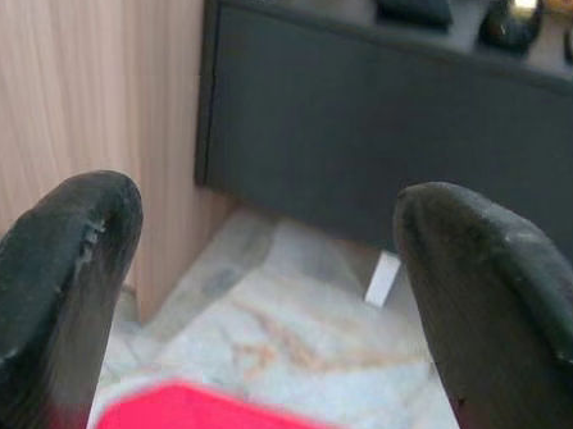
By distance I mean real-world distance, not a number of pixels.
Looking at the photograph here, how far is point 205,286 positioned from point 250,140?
338 millimetres

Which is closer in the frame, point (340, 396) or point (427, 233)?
point (427, 233)

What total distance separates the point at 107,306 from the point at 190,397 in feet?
0.988

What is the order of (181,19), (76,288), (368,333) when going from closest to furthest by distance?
(76,288) < (181,19) < (368,333)

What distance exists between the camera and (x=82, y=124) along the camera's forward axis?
0.690 meters

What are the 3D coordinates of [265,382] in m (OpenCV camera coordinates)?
(-0.036, 0.284, 0.868)

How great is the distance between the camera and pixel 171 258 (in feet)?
3.013

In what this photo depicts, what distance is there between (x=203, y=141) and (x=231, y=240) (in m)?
0.331

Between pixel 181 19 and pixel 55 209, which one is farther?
pixel 181 19

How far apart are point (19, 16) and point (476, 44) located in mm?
581

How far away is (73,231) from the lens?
0.217ft

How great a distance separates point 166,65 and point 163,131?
0.097 m

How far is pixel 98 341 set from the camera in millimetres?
72

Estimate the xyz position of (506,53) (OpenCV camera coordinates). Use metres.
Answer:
(0.274, -0.202, 0.666)

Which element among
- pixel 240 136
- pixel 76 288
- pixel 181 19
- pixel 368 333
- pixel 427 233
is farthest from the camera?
pixel 368 333

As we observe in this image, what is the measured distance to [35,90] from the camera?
68.4 cm

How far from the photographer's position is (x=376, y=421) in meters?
0.847

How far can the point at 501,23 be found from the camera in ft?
2.230

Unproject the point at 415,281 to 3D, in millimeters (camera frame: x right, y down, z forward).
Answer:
(23, 12, 94)

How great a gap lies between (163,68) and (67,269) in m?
0.659

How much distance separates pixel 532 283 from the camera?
0.066 metres

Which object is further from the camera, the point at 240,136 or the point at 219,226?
the point at 219,226

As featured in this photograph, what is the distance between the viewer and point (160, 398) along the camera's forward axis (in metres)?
0.346
